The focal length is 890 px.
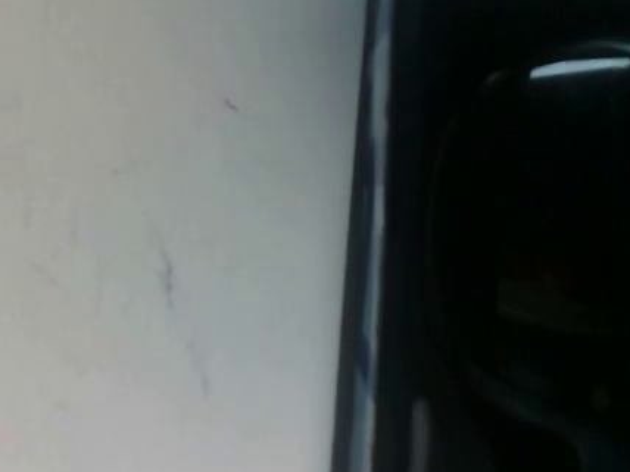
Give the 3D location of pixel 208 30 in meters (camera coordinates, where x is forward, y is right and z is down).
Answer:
(0.167, -0.020, -0.038)

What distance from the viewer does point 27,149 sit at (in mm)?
167

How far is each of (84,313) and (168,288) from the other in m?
0.017

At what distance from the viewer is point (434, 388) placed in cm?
16.1

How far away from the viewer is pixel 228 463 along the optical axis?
0.552 feet

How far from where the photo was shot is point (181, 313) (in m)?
0.167

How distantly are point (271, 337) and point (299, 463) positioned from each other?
25 mm

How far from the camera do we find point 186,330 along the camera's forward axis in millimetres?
168

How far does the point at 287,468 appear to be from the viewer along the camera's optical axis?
0.552 feet

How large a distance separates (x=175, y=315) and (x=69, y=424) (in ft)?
0.096

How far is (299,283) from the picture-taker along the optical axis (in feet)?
0.549

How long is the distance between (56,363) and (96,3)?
0.067 m

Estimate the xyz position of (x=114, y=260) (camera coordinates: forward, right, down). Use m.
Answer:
(0.167, -0.038, 0.005)

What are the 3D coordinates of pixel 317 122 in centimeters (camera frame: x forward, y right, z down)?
(16.7, 0.0, -2.1)

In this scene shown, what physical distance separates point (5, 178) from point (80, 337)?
0.033 metres

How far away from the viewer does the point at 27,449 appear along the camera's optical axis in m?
0.168

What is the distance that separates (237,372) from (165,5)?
0.228ft

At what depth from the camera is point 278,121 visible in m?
0.167
